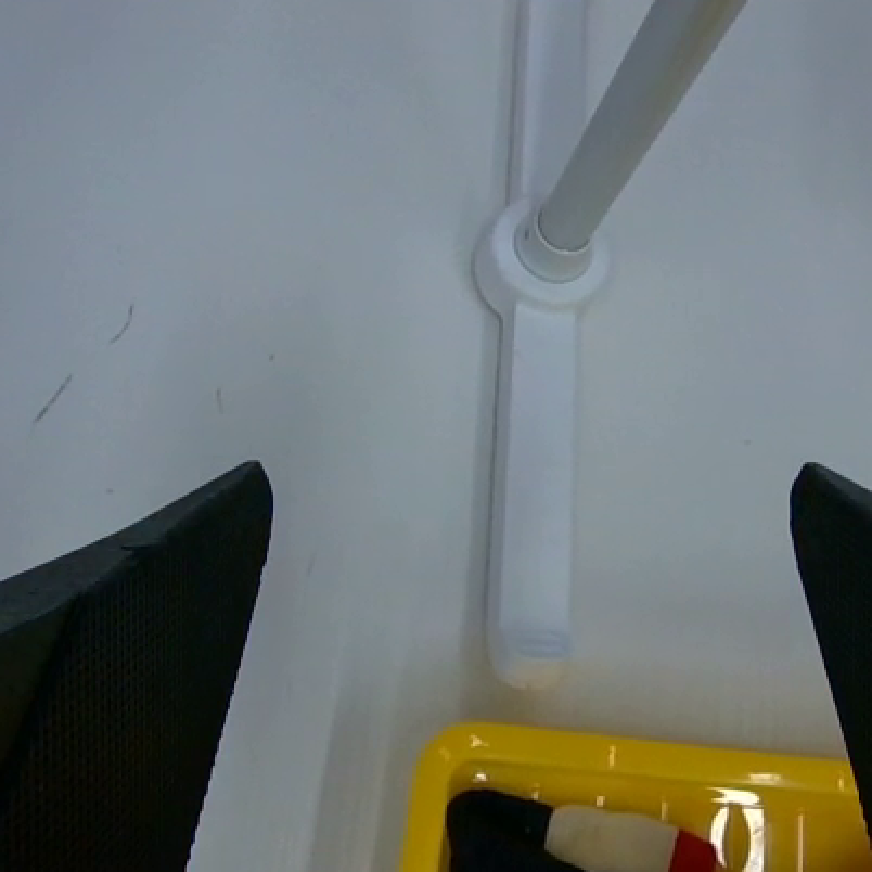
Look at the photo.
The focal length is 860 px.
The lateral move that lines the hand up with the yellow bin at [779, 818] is 3.8 inches right.
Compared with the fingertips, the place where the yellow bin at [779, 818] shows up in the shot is lower.
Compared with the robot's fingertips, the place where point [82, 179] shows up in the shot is higher.
